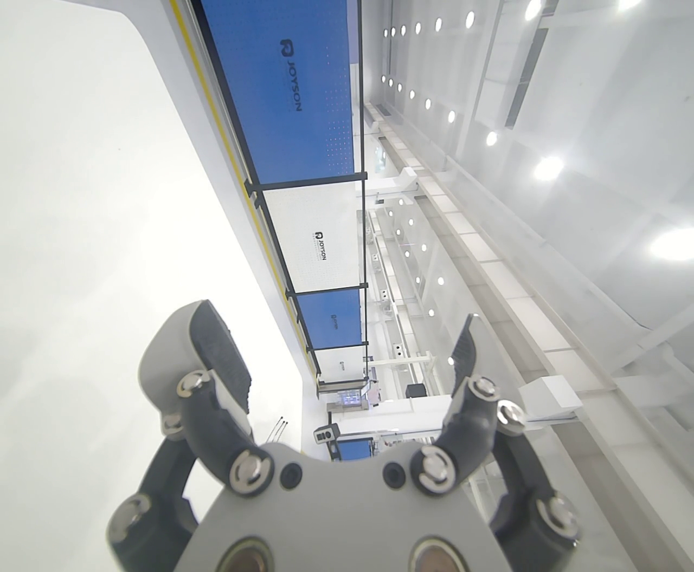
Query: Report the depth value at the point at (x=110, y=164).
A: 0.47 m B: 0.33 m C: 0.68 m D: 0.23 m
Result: D
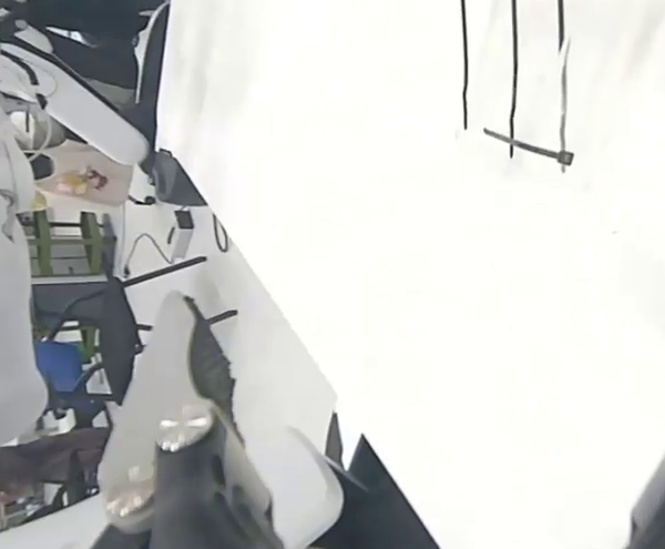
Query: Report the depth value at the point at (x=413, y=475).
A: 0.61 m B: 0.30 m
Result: B
